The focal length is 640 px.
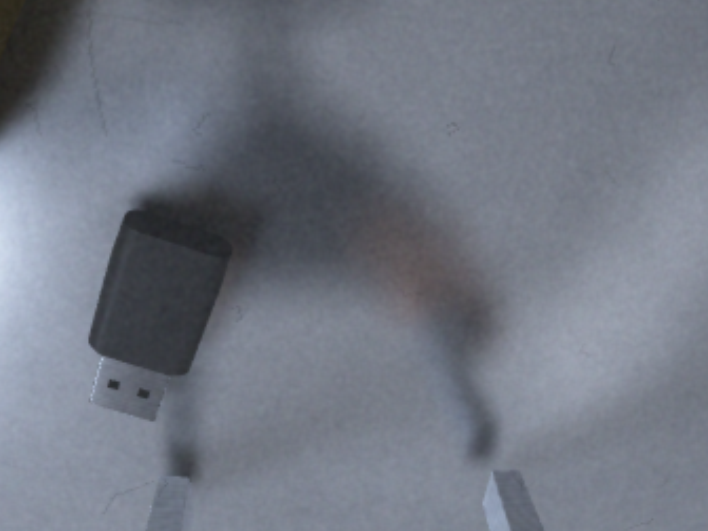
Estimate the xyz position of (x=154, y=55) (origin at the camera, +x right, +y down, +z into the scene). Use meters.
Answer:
(-0.027, -0.030, 0.084)

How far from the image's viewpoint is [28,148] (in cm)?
8.7

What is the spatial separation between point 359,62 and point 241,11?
0.059 feet

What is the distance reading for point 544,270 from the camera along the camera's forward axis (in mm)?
108

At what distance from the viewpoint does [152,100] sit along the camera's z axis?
0.286ft

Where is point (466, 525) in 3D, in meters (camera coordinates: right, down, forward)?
(0.027, 0.058, 0.136)

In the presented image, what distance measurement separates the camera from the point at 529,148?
0.098m

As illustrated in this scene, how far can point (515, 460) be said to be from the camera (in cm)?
12.8

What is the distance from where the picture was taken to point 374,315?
0.108m

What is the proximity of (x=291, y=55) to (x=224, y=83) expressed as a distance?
0.40 inches

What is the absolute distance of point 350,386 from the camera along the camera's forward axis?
114 millimetres

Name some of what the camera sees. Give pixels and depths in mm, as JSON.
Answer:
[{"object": "plug", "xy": [152, 308], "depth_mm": 93}]

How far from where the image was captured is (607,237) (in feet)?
0.350
